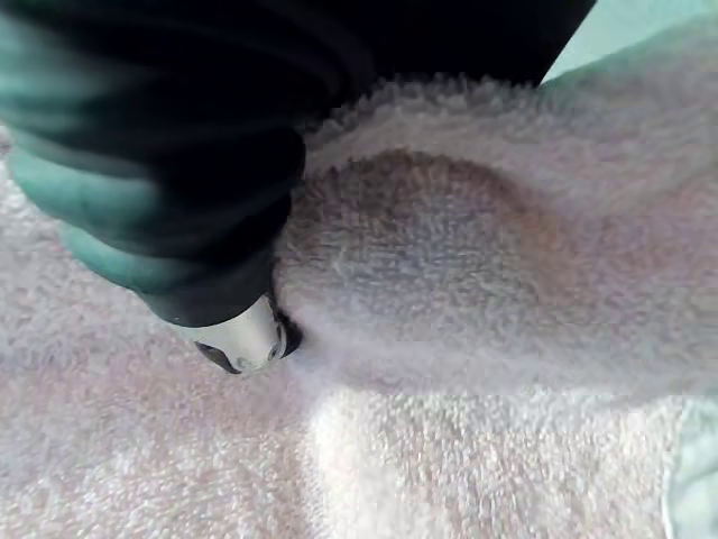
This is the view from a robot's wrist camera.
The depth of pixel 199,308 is 76 mm.
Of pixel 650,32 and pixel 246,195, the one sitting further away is pixel 650,32.
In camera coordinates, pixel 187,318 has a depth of 81 mm.
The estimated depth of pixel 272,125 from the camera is 64 mm.
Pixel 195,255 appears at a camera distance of 61 mm.
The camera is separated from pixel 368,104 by 75 mm.
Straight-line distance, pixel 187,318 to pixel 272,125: 48 mm.
